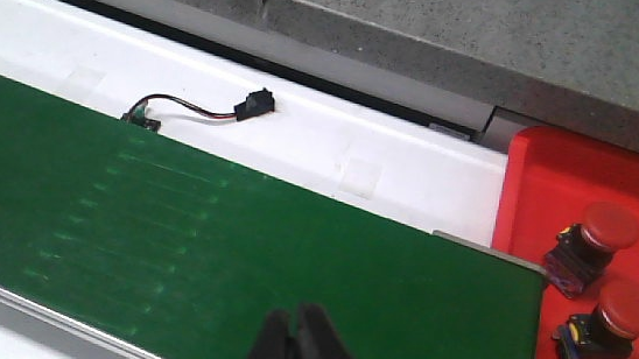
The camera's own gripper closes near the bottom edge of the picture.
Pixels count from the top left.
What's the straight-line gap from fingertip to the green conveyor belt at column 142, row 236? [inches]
10.6 in
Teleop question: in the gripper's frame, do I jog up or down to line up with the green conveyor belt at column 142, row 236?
down
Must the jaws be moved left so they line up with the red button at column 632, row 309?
no
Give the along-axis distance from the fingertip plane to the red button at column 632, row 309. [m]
0.211 m
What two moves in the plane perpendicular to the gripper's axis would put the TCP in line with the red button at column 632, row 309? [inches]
right 8.1 in, down 4.6 in
